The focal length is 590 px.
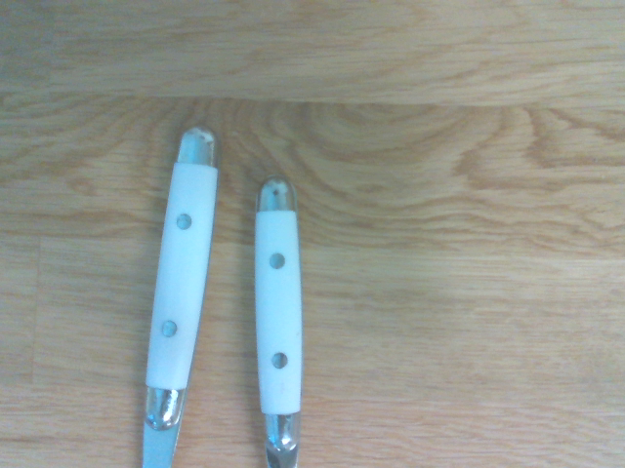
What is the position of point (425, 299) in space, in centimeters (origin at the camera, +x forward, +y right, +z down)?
(20.3, 3.9, 2.2)

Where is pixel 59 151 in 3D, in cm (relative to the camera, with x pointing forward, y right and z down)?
(20.8, -8.8, -2.9)

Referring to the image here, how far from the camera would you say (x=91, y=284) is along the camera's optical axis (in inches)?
8.06

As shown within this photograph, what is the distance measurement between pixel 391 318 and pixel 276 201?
0.056 m

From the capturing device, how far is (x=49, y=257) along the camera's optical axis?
0.206 m

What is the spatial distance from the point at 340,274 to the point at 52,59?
0.126m

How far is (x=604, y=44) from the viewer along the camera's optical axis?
0.677 ft

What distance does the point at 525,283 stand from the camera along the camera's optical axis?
202 mm

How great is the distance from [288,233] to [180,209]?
1.42 inches

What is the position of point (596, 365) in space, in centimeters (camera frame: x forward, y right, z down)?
(20.1, 9.5, 4.4)

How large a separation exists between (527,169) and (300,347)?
99 mm

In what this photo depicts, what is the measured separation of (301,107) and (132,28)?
6.6cm

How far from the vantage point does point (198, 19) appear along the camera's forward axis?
0.687 feet

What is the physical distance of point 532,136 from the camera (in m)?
0.205

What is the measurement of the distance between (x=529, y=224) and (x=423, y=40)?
0.074 meters

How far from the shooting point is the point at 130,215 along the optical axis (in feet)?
0.675

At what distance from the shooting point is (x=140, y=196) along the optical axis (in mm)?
206

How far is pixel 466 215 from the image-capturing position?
20.4 centimetres
